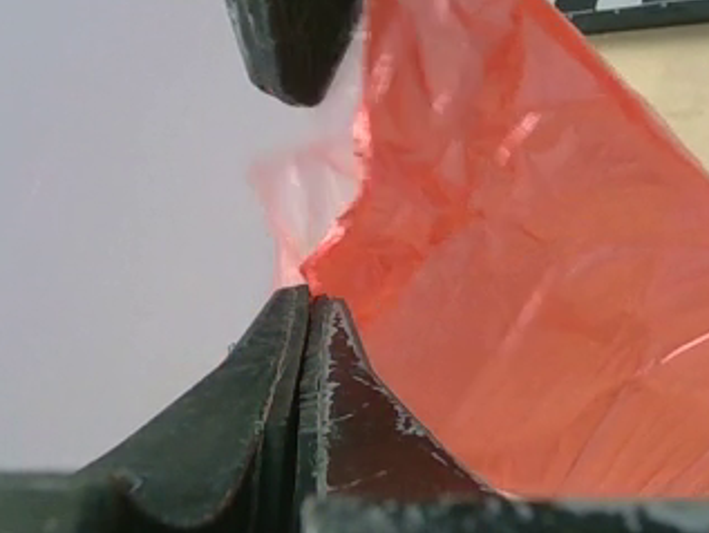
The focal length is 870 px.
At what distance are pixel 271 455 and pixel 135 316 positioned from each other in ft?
1.944

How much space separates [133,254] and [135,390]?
0.340 feet

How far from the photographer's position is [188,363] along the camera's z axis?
0.694 meters

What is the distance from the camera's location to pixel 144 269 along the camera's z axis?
0.656 metres

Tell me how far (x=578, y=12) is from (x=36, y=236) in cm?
41.1

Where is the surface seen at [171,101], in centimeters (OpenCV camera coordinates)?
(-13.8, -12.4, 64.7)

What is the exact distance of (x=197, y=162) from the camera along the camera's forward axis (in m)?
0.671

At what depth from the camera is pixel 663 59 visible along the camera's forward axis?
57.2cm

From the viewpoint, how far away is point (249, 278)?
28.29 inches

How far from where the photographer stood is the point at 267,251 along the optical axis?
0.726 metres

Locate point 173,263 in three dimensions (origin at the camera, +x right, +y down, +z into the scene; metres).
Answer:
(-0.138, -0.004, 0.671)

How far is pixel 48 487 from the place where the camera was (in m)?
0.035

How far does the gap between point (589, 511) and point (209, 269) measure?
0.669 metres

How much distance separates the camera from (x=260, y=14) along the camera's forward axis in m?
0.167

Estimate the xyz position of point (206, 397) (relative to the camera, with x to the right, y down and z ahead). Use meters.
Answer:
(-0.017, 0.015, 0.100)

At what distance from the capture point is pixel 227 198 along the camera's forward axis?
693mm
